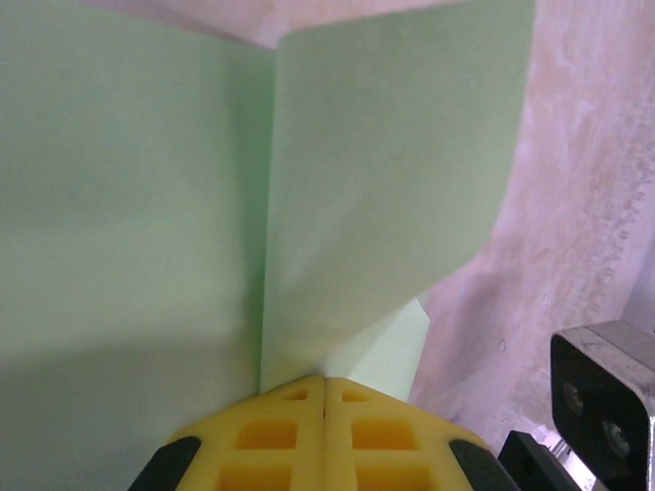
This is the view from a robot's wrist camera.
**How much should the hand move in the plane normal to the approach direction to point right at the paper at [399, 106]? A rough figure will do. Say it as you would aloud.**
right two centimetres / up six centimetres

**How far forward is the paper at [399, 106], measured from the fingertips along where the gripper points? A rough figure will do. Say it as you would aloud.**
two centimetres

